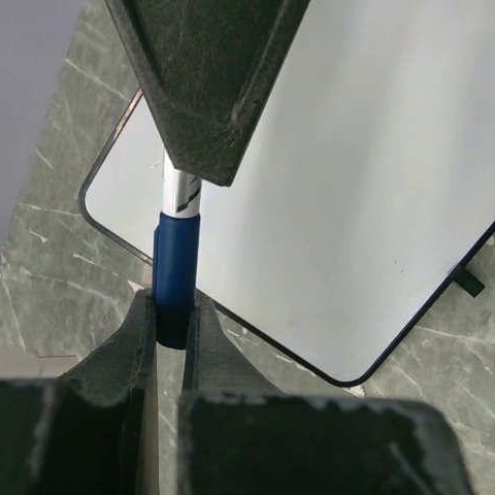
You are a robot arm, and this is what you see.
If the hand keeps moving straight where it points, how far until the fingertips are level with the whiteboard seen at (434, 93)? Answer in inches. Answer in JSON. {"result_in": 8.9}
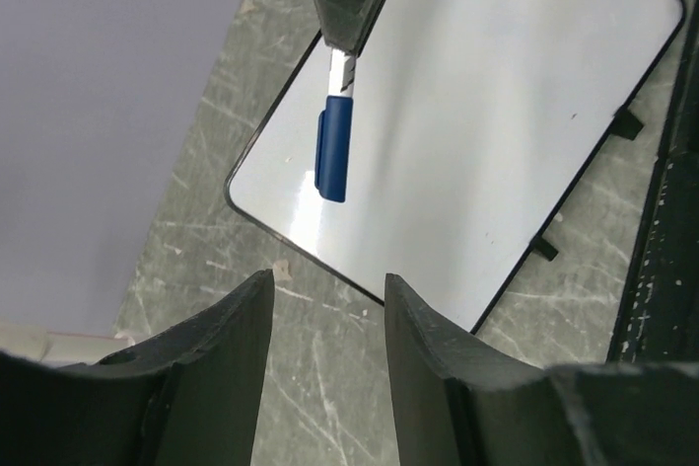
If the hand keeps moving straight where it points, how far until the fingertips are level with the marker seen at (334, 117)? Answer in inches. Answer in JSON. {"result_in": 2.3}
